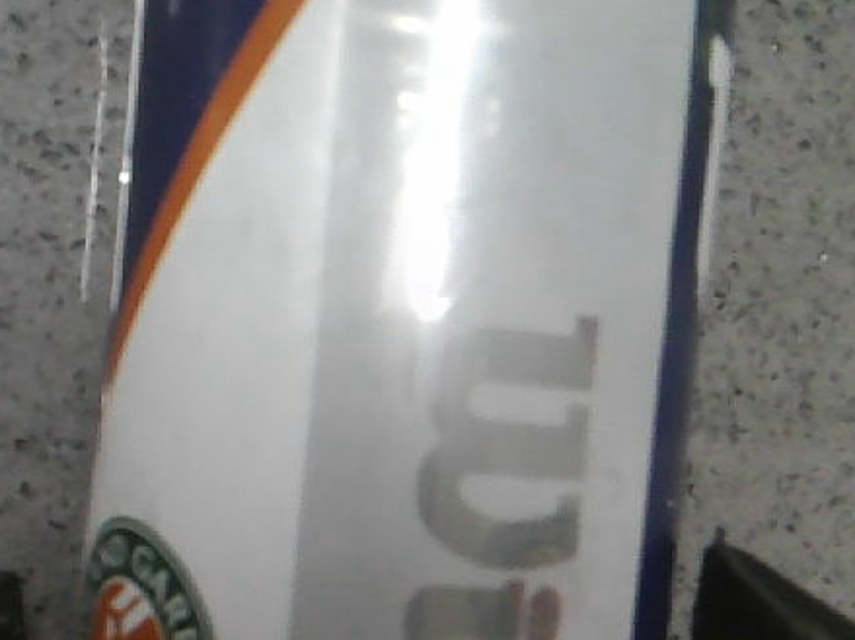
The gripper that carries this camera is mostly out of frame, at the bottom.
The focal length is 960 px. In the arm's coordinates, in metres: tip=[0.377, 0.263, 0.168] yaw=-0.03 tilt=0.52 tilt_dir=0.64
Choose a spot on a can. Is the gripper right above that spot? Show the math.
Can: at (374, 590)
Going straight down, the gripper lands at: (369, 631)
Offset right in the image ~ -0.014 m
Offset up in the image ~ 0.015 m
Image right, in the arm's axes = (cos(yaw), sin(yaw)) = (cos(-0.03), sin(-0.03)) = (1.000, -0.030)
Image up, in the arm's axes = (-sin(yaw), cos(yaw)) = (0.030, 1.000)
Move = offset right * image right + offset up * image up = -0.014 * (1.000, -0.030) + 0.015 * (0.030, 1.000) = (-0.014, 0.015) m
Target = tip + move = (0.377, 0.263) + (-0.014, 0.015) = (0.363, 0.278) m
Distance to move = sqrt((-0.014)**2 + 0.015**2) = 0.021 m
Lined up (within 0.02 m)? 0.021 >= 0.02, so no
